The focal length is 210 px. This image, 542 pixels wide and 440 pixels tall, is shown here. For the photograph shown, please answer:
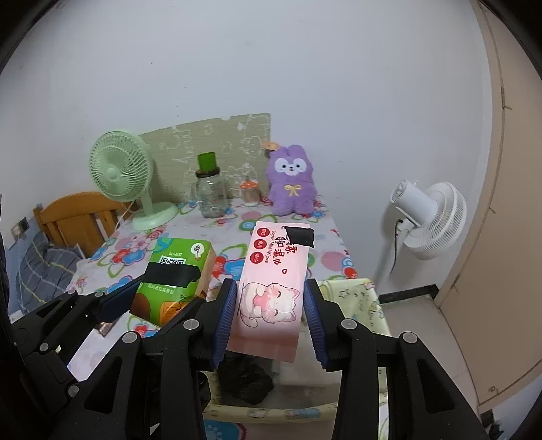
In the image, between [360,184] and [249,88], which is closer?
[249,88]

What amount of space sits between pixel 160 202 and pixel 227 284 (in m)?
0.69

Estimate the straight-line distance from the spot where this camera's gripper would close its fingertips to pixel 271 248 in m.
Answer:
0.03

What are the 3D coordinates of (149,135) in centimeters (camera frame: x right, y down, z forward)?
(-41.4, -33.5, 57.8)

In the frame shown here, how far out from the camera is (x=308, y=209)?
568 millimetres

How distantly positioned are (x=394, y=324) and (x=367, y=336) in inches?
47.92

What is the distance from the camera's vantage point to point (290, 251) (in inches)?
5.12

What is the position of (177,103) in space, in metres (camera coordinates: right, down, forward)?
(-0.295, -0.412, 0.530)

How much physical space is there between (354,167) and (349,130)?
131mm

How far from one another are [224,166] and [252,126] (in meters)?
0.16

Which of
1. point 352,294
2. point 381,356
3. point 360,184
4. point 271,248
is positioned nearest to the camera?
point 381,356

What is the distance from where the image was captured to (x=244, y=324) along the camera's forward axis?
4.35 inches

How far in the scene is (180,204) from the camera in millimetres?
703

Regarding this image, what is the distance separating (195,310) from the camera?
0.12m

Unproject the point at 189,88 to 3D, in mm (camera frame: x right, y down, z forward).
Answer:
(-249, -450, 506)

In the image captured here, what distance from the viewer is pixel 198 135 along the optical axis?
59.5 centimetres

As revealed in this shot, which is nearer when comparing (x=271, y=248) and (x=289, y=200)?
(x=271, y=248)

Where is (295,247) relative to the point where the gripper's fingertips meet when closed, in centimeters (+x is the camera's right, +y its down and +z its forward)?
(1.5, -2.6, 0.2)

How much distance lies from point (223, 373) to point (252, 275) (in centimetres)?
14.1

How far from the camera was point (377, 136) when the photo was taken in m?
0.58

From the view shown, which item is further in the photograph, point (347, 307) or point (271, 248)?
point (347, 307)

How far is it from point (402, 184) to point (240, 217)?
0.52 m

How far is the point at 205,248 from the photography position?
0.15m

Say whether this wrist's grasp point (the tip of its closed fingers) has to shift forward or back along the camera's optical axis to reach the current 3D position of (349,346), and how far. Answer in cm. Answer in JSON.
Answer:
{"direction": "back", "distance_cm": 6.3}

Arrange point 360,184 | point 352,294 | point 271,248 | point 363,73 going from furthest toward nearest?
point 360,184 → point 363,73 → point 352,294 → point 271,248

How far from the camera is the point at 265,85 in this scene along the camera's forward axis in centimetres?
51.4

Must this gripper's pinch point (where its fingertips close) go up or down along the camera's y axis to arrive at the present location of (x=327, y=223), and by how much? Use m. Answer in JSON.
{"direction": "up", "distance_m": 0.058}
